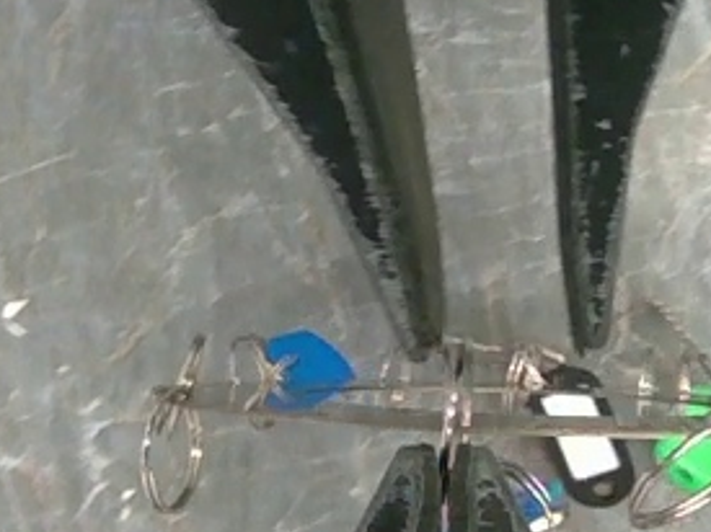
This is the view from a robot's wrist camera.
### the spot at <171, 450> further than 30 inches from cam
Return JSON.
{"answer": false}

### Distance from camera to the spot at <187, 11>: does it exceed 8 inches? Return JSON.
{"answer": true}

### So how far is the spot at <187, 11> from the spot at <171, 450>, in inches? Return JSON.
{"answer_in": 5.6}

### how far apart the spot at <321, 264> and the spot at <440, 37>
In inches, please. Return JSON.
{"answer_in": 3.2}

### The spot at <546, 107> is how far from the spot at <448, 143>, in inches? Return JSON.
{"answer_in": 1.3}

